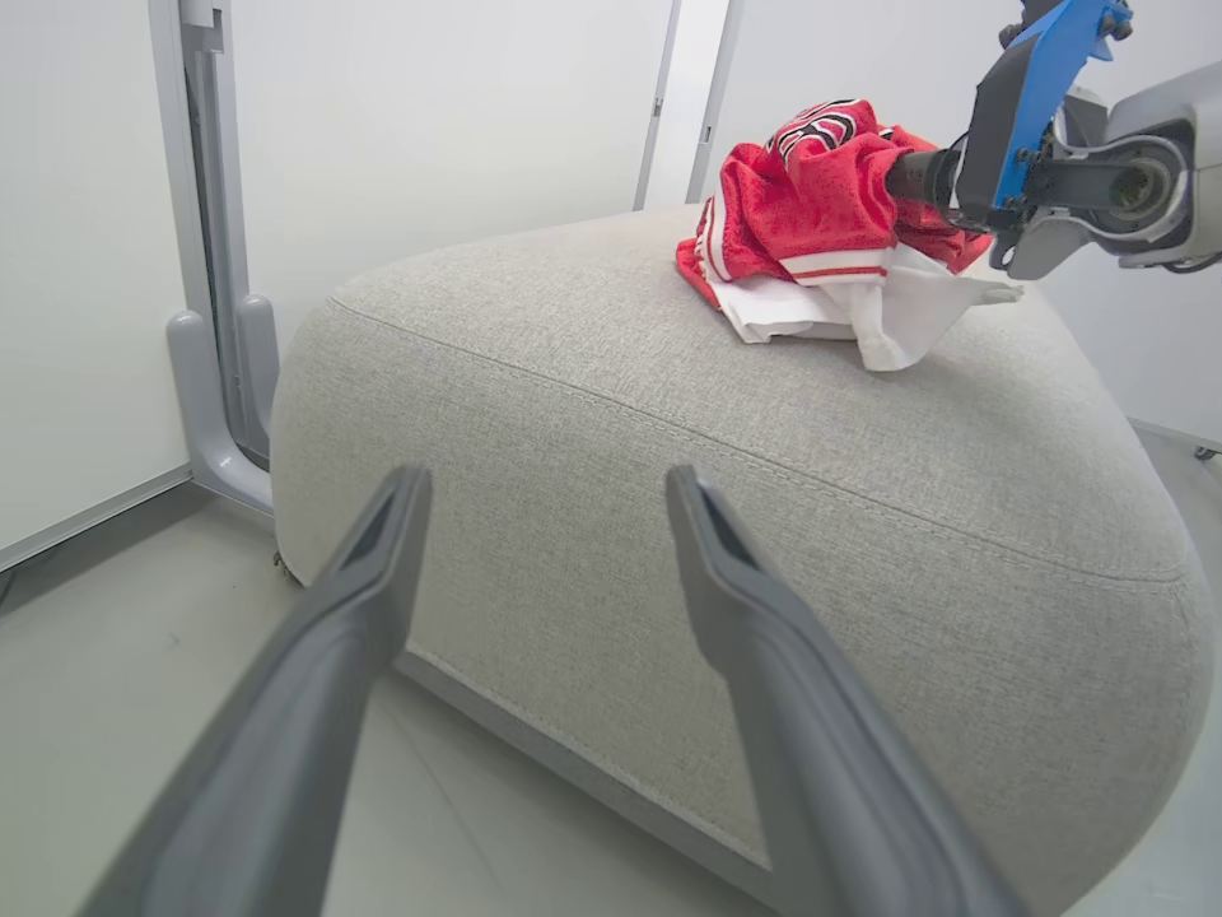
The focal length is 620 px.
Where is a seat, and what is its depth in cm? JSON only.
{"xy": [646, 484], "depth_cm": 29.9}
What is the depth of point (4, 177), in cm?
42.2
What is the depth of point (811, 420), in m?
0.29
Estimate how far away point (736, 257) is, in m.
0.36
